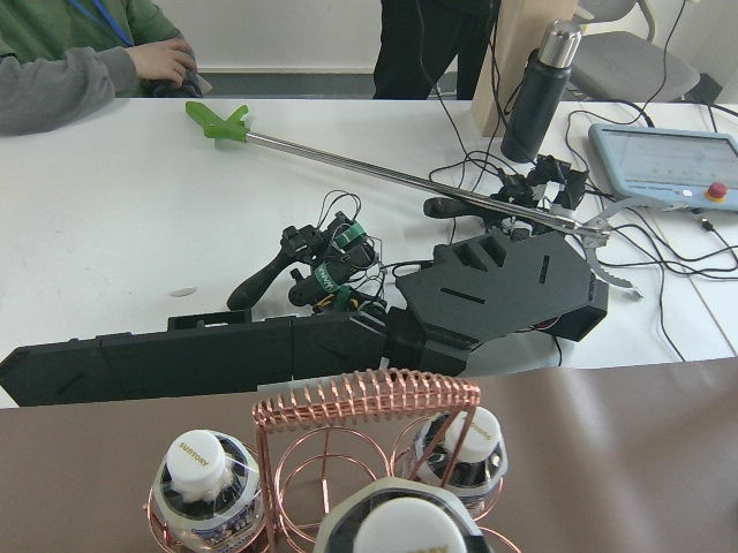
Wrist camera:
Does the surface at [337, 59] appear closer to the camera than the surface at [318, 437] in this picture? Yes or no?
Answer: no
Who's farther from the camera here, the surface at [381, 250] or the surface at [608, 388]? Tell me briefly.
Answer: The surface at [381, 250].
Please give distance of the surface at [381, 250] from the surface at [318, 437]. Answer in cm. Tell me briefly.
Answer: They're about 36.3 centimeters apart.
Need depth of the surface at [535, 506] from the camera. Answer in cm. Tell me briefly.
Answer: Somewhere near 57.6 centimeters.
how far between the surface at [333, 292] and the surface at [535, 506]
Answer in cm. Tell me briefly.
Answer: Close to 34.8 centimeters.
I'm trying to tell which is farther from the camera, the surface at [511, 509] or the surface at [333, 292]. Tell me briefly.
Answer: The more distant is the surface at [333, 292].
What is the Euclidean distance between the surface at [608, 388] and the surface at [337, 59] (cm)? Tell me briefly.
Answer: Around 207.6 centimeters.
